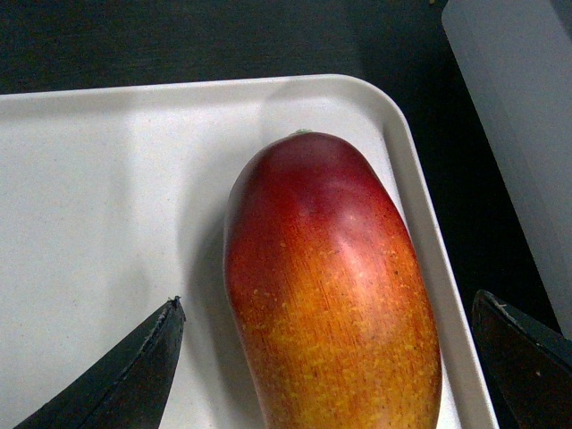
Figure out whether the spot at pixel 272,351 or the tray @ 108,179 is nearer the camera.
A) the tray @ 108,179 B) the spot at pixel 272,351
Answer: B) the spot at pixel 272,351
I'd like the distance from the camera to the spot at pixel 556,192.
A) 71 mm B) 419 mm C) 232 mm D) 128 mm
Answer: D) 128 mm
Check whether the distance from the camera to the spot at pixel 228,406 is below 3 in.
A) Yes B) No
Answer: B) No
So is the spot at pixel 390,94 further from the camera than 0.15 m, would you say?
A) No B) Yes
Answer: B) Yes
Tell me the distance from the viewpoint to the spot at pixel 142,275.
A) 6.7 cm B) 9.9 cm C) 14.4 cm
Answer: C) 14.4 cm
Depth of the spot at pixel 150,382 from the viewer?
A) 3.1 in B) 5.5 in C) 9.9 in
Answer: A) 3.1 in
